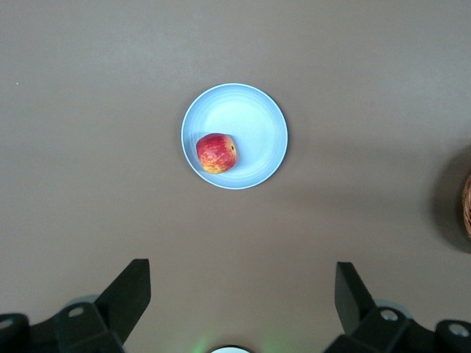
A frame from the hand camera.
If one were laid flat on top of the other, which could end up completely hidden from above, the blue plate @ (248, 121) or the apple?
The apple
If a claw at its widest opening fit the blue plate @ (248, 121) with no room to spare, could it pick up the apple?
Yes
